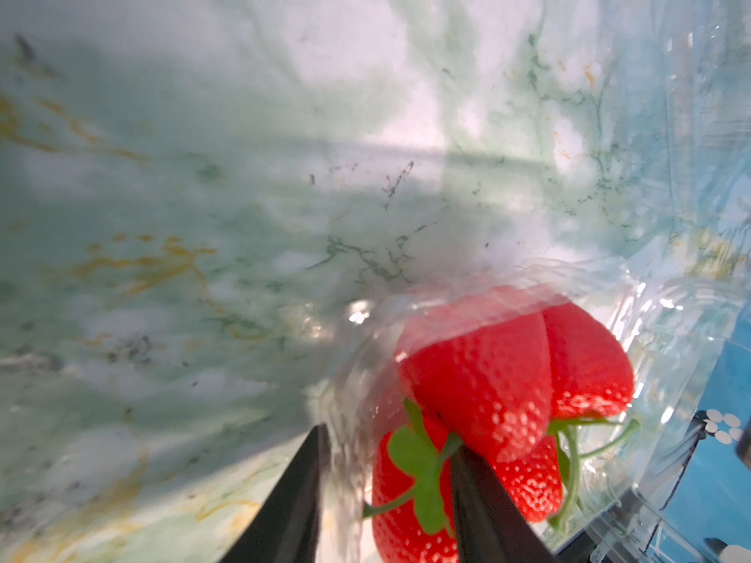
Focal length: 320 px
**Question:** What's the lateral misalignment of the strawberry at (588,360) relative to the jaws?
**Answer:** right 6.4 cm

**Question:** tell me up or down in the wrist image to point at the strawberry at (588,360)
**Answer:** up

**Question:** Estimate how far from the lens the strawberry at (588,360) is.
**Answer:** approximately 9.8 cm

